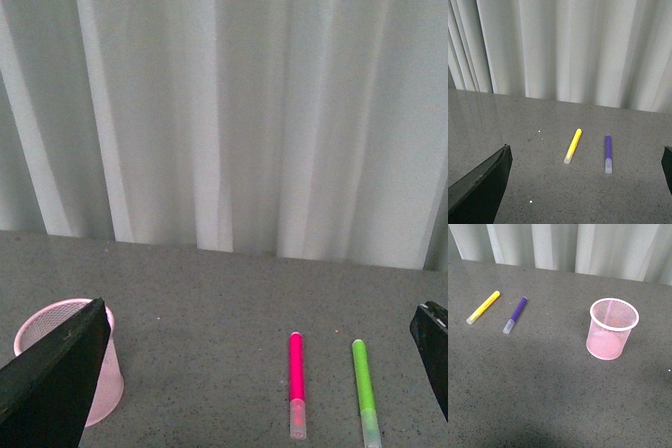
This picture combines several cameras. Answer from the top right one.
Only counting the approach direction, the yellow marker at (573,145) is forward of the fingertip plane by 30.9 cm.
